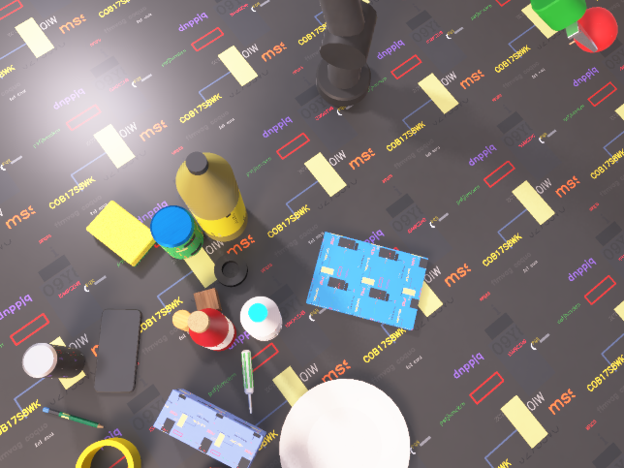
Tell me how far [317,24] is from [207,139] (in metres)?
0.335

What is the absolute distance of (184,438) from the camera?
1001 millimetres

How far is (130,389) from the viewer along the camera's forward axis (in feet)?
3.600

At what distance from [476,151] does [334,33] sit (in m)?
0.386

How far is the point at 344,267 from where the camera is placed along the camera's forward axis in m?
1.144

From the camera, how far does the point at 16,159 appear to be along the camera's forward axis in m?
1.203

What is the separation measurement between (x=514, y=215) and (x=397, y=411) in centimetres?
43.5

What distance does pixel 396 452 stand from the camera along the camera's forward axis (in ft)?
3.515

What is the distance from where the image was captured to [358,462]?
1075 mm

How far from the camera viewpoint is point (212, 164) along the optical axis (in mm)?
911

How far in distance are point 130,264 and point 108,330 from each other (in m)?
0.123

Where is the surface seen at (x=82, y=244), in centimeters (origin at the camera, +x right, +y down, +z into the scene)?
(-42.2, 1.9, 116.5)

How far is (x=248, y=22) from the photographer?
1278mm

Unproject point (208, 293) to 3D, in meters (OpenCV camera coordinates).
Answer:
(-0.182, 0.104, 1.108)

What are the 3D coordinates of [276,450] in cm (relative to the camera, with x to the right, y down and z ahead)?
(-6.0, 37.2, 108.3)

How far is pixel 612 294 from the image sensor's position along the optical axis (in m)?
1.151

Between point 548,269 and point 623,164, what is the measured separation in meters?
0.277
